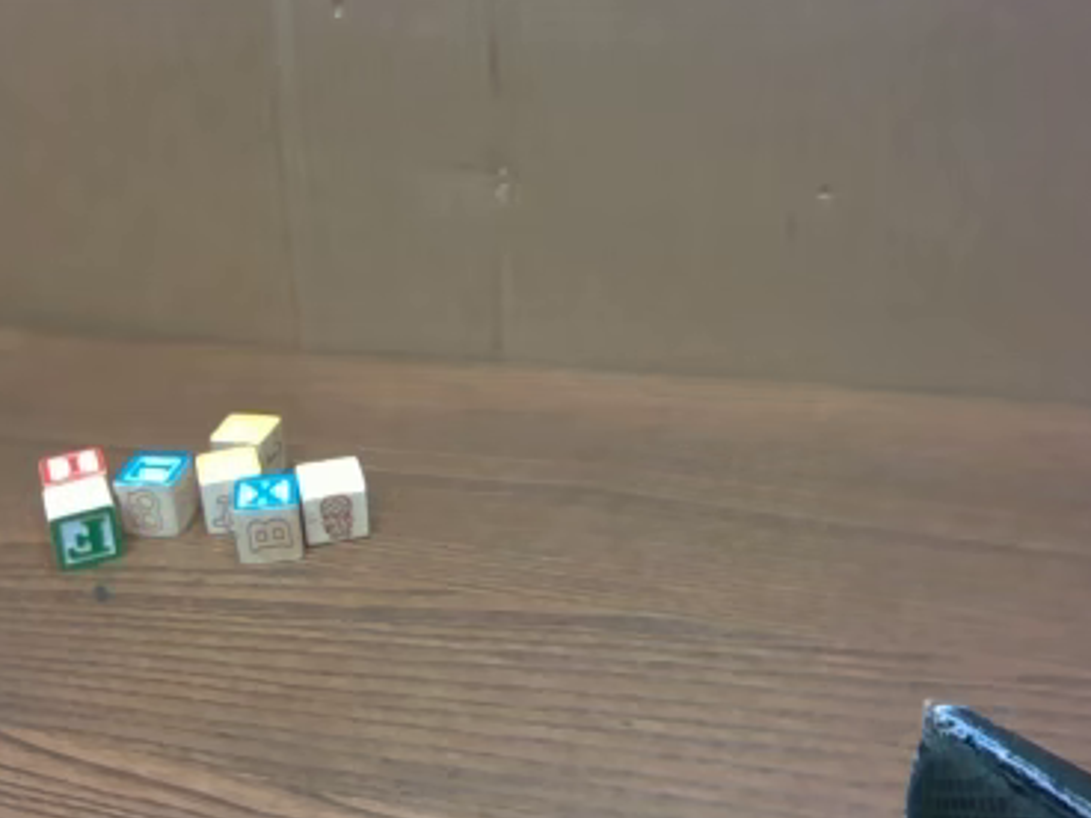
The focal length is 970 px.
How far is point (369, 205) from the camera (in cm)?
63.6
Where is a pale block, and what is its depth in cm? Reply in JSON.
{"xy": [253, 428], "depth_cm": 51.2}
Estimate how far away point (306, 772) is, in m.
0.335
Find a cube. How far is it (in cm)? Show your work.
Position in the image: (265, 514)
Opposite edges: (261, 475), (271, 560)
Apparent size = sqrt((271 - 261)^2 + (560 - 475)^2) = 86 px
Actual size: about 4.0 cm
Depth = focal length * actual size / apparent size = 970 * 4.0 / 86 = 45.1 cm
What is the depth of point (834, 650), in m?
0.379
